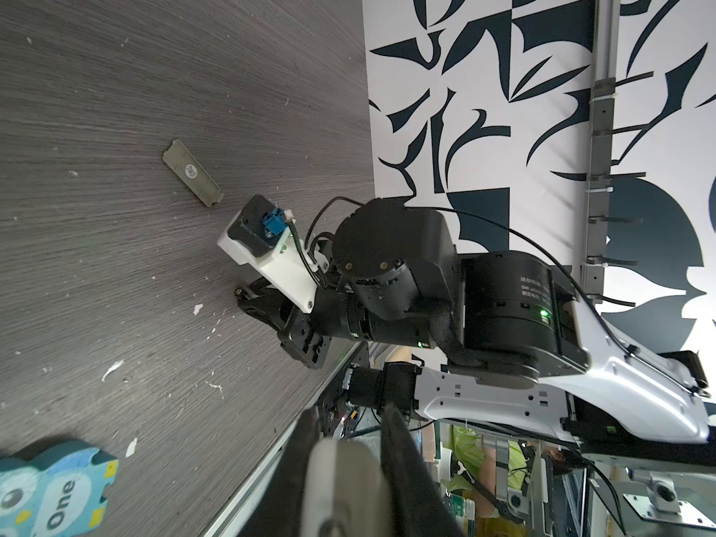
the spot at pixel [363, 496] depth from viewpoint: 2.6 inches.
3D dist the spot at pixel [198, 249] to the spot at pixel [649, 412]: 16.2 inches.
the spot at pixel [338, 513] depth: 2.5 inches.
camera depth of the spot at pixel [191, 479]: 10.8 inches.
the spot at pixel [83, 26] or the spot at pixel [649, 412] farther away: The spot at pixel [649, 412].
